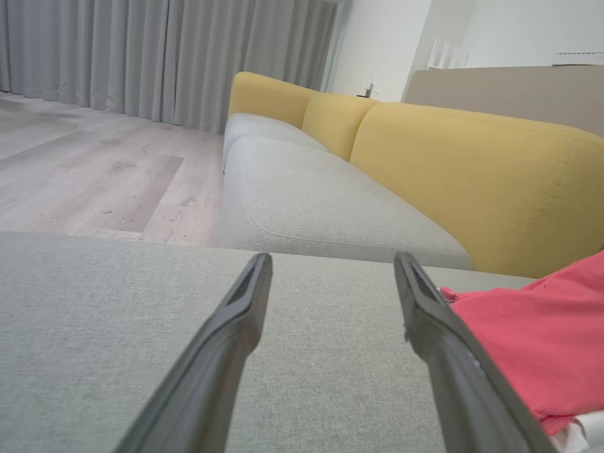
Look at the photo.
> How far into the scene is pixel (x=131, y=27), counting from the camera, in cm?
294.4cm
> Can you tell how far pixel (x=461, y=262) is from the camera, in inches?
27.1in
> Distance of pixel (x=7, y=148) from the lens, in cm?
160.5cm
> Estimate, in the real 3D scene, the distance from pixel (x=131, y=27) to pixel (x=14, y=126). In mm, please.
1547mm
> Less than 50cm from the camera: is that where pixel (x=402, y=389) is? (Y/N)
Y
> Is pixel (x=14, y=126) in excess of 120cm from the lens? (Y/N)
Y
